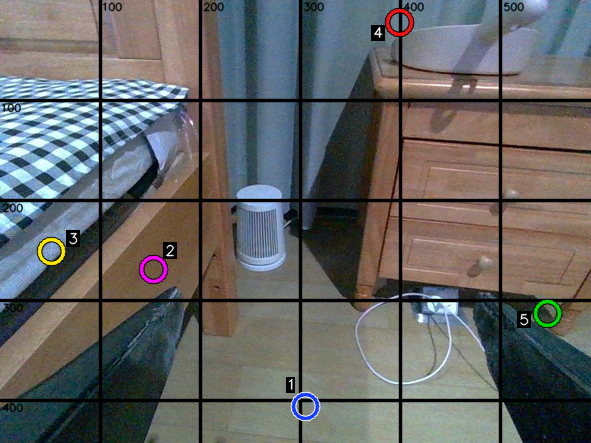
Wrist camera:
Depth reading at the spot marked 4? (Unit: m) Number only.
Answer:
0.803
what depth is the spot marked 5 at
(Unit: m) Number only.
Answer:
0.813
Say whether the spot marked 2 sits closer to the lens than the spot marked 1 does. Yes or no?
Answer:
yes
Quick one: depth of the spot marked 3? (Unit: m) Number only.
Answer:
0.271
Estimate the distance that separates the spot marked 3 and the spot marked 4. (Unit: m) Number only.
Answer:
0.818
